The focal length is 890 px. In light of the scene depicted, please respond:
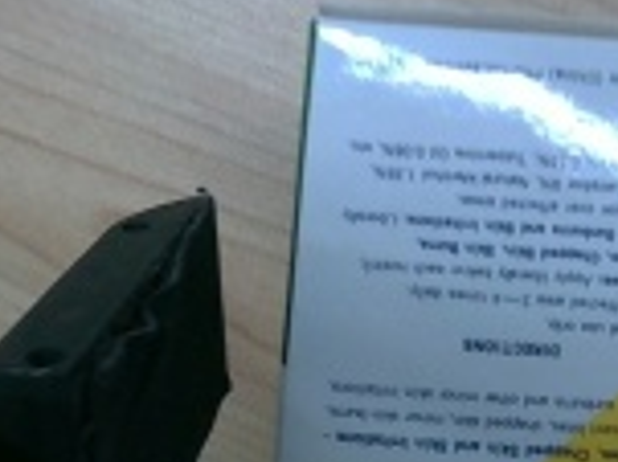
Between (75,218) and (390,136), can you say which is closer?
(390,136)

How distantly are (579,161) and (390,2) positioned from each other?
0.198 feet

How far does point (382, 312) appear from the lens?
0.296 ft

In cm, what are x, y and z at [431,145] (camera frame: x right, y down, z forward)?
(1.3, -0.9, 9.1)

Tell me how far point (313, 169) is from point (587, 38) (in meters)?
0.032

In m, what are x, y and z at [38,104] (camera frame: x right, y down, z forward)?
(-0.041, -0.020, 0.145)

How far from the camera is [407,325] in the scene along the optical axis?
90 mm

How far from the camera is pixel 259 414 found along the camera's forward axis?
5.41 inches

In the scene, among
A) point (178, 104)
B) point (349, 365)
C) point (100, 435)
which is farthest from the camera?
point (178, 104)

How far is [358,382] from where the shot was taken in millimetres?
90

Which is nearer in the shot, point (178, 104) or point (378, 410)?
point (378, 410)

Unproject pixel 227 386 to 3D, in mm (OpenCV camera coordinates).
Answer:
(-9, 17, 104)

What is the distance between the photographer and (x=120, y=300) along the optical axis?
0.076 m

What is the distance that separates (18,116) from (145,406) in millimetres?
81

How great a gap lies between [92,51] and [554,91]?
82mm

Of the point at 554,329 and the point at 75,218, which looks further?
the point at 75,218

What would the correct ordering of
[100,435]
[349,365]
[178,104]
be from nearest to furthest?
1. [100,435]
2. [349,365]
3. [178,104]

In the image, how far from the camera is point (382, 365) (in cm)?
9.0

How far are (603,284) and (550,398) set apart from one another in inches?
0.50

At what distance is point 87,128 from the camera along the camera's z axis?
14.4 cm

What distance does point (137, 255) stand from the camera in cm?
8.4

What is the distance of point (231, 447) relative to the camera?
0.452ft

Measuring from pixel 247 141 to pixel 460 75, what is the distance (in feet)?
0.183
